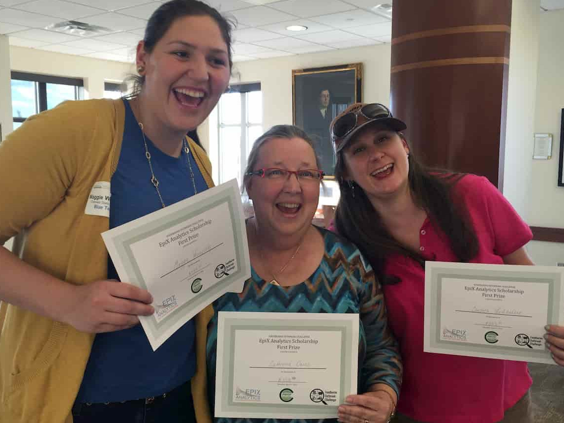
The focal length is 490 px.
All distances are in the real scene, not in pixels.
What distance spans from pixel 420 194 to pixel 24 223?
111 cm

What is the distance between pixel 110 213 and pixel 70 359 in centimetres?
33

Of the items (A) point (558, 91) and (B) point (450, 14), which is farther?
(A) point (558, 91)

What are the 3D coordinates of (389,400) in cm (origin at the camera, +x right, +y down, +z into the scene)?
(28, 50, 129)

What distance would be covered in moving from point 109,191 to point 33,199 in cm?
15

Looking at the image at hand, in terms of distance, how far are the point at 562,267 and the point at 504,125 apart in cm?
107

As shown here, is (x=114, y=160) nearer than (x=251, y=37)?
Yes

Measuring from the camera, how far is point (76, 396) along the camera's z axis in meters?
1.10

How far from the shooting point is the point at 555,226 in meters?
5.33

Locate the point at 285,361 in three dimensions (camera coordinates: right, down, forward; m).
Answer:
(0.01, 0.38, 1.24)

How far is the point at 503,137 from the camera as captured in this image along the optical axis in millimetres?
2171

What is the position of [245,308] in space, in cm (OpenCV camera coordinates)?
(-10, 26, 132)

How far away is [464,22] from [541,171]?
395 centimetres

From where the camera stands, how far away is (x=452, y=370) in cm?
146

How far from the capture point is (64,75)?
7.94 m

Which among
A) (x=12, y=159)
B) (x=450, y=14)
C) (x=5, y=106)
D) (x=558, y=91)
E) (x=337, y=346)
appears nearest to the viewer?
(x=12, y=159)

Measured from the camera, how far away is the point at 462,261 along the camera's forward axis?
1.48m

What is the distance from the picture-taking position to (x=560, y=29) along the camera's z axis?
5.17m

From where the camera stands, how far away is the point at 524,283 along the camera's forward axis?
1.29 m

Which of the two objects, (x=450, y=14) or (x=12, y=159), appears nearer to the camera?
(x=12, y=159)

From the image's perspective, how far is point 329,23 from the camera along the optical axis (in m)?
5.79

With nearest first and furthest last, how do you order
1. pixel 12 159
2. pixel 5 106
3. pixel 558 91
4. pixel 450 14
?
pixel 12 159 < pixel 450 14 < pixel 558 91 < pixel 5 106

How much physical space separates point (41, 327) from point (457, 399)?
1.14 meters
